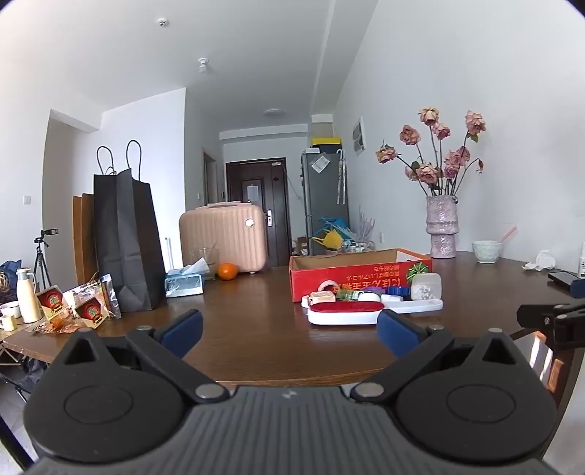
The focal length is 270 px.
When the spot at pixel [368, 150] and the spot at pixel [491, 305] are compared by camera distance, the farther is the spot at pixel [368, 150].
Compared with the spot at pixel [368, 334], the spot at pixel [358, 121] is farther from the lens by 2.22 metres.
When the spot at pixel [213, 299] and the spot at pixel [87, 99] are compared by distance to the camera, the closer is the spot at pixel [213, 299].
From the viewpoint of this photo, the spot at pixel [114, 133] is 2.89 metres away.
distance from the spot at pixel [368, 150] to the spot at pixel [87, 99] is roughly 3.53 metres
